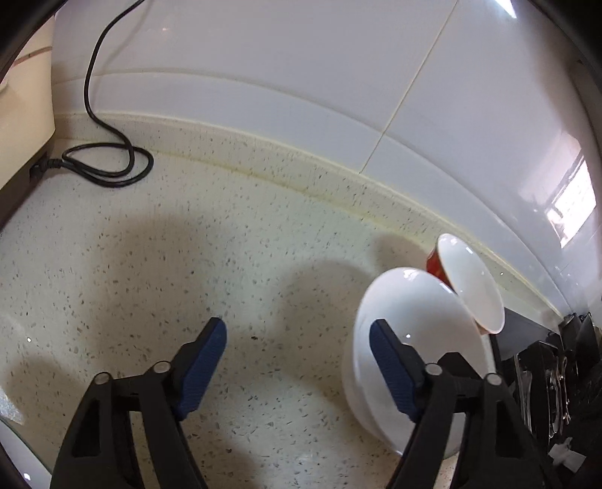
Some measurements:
[INFO] est. distance the surface at [243, 378] to the surface at [411, 120]: 26.6 cm.
[INFO] camera-to-surface at [438, 103] distance: 16.5 cm.
[INFO] nearest pick (the surface at [276, 87], the surface at [411, 311]): The surface at [411, 311].
[INFO] 3D dist the surface at [276, 87] to the surface at [411, 311]: 22.5 cm.
[INFO] true distance the surface at [126, 334] to the surface at [327, 173]: 23.0 cm.
[INFO] camera depth of the surface at [243, 378]: 11.9 cm.
[INFO] distance from camera to the surface at [411, 120]: 18.7 cm.
